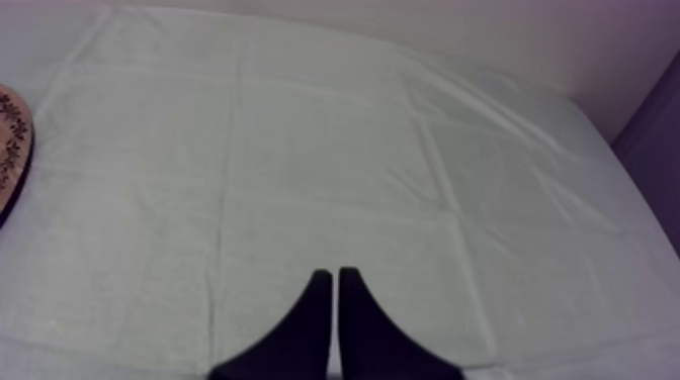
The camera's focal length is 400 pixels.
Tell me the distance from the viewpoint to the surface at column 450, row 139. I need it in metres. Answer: about 0.474 metres
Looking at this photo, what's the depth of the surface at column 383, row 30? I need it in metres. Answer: about 0.609 metres
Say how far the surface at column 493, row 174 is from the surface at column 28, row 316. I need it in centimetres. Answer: about 48.5 centimetres
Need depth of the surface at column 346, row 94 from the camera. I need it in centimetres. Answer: about 48.2 centimetres
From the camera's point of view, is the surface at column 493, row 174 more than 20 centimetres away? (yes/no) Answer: yes
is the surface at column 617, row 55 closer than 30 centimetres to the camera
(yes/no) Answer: no
